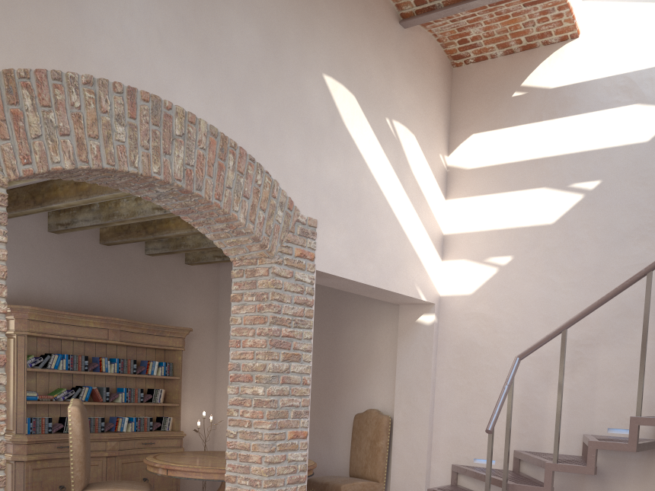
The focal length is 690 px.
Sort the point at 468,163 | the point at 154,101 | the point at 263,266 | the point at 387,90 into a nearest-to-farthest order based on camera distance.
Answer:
the point at 154,101
the point at 263,266
the point at 387,90
the point at 468,163

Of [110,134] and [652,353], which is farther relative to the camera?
[652,353]

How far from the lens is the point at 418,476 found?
616 centimetres

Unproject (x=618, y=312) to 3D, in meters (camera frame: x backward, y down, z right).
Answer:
(-5.52, 0.51, 2.34)

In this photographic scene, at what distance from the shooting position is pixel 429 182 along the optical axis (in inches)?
255

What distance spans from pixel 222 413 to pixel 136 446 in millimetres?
1370

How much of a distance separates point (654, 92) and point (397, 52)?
203cm

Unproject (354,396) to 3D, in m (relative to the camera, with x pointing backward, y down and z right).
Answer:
(-6.88, 1.49, 0.27)

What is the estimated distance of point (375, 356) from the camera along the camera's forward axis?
6.83m

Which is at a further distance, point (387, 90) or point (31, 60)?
point (387, 90)

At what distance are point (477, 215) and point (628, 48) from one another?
1684 mm

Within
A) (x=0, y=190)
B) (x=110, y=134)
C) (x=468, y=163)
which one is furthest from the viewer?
(x=468, y=163)

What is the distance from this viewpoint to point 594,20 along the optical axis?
245 inches

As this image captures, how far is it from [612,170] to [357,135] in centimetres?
208

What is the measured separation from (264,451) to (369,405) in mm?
2456

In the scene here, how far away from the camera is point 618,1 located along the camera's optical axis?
6.13 m

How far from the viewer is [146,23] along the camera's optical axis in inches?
161

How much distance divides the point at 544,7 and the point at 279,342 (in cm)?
349

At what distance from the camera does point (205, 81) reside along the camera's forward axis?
4.39 m

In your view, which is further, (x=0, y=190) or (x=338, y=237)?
(x=338, y=237)

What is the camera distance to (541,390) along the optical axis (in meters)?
5.74

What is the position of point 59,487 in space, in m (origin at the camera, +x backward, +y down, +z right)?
(-6.05, 2.14, -2.45)

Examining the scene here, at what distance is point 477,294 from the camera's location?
631cm
